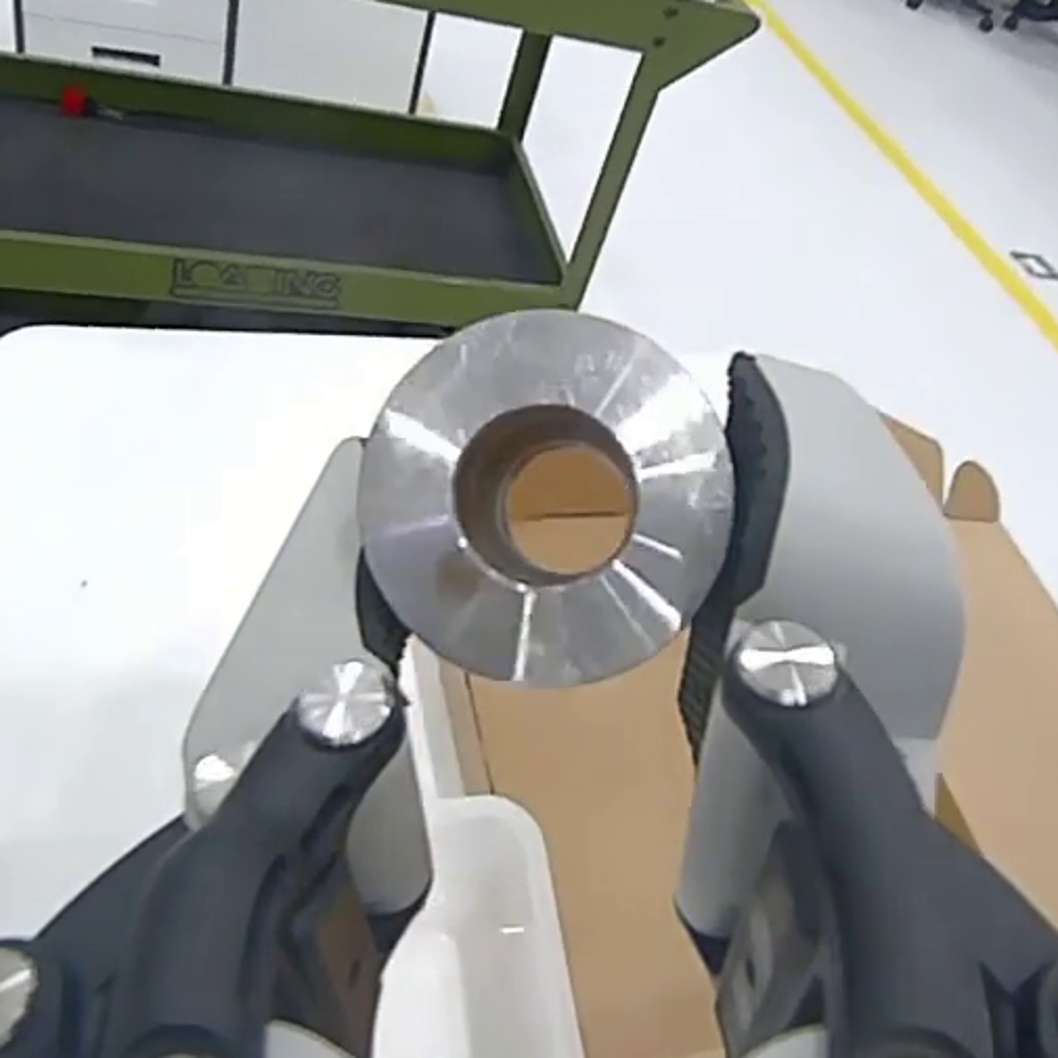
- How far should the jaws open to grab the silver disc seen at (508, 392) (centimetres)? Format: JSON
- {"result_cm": 3.9}
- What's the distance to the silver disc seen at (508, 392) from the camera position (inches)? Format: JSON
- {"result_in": 4.2}
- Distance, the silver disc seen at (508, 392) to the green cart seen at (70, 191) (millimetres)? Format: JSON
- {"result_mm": 1051}
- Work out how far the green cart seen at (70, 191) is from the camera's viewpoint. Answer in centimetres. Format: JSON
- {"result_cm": 99.0}
